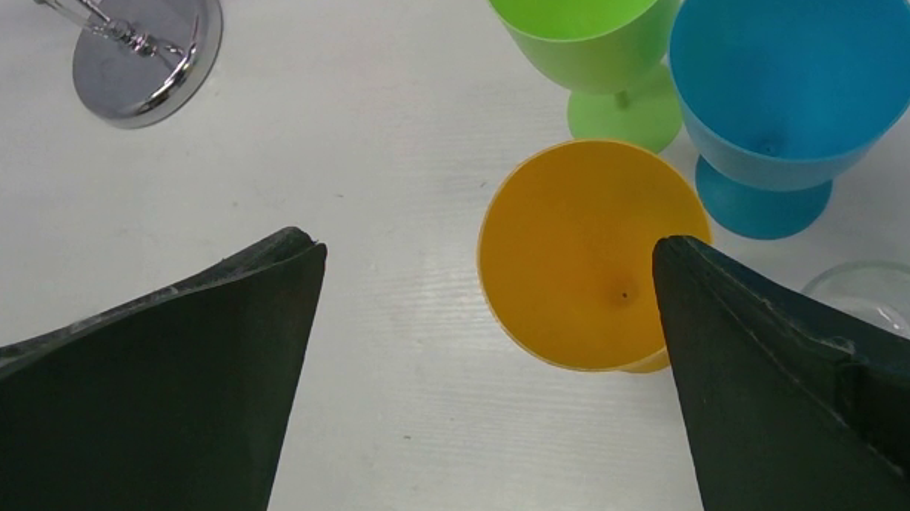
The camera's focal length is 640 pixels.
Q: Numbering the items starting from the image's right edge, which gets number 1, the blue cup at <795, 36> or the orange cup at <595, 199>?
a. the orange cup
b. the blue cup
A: b
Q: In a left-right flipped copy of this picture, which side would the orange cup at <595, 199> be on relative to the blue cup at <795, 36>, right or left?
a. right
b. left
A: a
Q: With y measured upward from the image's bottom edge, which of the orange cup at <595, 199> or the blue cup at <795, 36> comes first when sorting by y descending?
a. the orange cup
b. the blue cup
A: b
